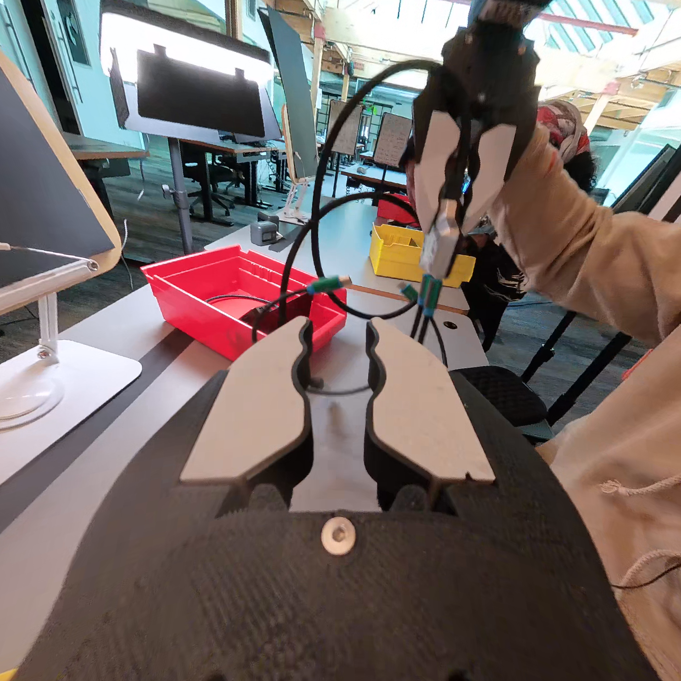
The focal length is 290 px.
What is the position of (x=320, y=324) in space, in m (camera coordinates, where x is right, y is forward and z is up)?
(-0.041, 0.590, 0.033)

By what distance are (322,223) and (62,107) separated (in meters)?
5.140

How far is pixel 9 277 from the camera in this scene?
0.918 ft

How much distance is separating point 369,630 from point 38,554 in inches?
14.56

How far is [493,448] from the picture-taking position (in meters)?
0.070

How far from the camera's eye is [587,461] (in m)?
0.340

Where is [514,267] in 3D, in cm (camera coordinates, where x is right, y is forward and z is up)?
(61.2, 100.5, 25.5)

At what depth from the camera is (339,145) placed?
2.296 m

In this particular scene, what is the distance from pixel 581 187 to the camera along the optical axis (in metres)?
0.879

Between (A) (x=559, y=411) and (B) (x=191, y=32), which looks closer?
(B) (x=191, y=32)

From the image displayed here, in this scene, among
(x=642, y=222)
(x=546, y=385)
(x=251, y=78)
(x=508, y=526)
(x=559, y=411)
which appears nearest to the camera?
(x=508, y=526)

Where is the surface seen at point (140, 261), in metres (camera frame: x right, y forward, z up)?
(-1.523, 2.173, 0.603)

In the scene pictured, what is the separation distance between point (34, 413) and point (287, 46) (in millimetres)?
1221

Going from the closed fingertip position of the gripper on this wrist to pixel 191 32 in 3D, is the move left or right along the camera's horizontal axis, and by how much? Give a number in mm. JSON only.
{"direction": "left", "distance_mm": 192}

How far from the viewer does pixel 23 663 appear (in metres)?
0.040

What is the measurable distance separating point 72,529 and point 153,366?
0.226m

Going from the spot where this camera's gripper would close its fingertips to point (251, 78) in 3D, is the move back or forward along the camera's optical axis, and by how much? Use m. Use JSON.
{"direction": "forward", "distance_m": 0.290}

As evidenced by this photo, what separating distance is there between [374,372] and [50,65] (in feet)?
19.978

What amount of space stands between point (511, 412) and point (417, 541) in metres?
0.504

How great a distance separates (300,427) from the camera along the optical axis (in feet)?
0.243

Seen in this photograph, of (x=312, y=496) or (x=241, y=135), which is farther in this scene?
(x=241, y=135)

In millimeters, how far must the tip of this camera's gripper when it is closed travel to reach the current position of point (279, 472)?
87

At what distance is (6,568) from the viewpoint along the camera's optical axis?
0.785 ft

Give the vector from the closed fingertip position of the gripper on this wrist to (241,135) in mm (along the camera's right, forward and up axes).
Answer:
(-160, 318, 323)

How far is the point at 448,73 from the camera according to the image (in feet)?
0.733

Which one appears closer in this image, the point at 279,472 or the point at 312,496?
the point at 279,472

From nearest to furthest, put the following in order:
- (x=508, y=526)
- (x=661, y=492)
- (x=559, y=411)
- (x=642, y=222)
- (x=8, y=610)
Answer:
(x=508, y=526), (x=8, y=610), (x=661, y=492), (x=642, y=222), (x=559, y=411)
